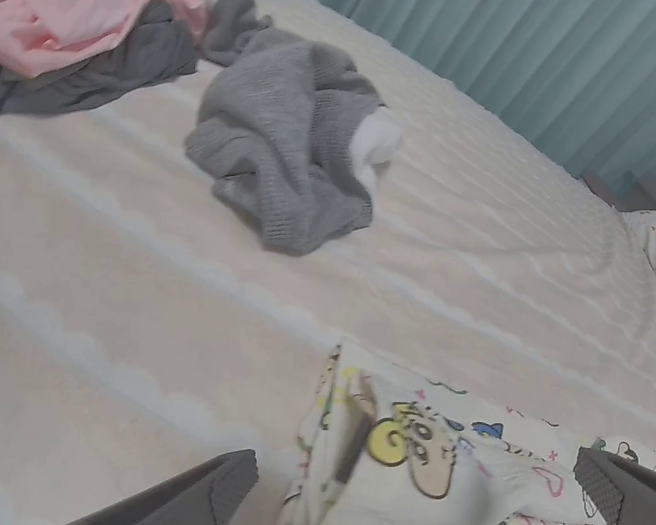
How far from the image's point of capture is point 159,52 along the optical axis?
0.302 meters

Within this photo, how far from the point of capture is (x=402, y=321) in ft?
0.774

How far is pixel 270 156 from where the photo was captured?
21.0 cm

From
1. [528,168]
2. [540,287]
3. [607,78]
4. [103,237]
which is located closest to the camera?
[103,237]

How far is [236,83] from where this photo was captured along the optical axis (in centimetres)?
22.8

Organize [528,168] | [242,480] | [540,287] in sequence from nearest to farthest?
[242,480]
[540,287]
[528,168]

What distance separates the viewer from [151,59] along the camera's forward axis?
29.9 centimetres

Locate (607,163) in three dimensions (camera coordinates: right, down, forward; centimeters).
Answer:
(130.2, -51.7, 124.9)

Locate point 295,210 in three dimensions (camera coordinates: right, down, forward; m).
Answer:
(-0.020, -0.031, 0.212)

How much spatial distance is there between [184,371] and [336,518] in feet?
0.323

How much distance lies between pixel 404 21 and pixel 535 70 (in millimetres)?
575

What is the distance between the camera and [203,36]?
0.370 meters

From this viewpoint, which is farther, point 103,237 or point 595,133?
point 595,133

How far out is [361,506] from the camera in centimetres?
10.1

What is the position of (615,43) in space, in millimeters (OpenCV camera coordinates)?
(1101, -949, 930)

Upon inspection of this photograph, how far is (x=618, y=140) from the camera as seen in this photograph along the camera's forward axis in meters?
1.164

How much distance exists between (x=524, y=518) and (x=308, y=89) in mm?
314

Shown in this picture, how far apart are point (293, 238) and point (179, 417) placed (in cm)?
12.2

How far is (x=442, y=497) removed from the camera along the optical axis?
4.16 inches

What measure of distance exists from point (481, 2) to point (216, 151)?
138.9 cm

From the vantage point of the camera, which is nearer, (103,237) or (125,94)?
(103,237)

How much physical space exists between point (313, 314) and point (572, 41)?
155.7cm
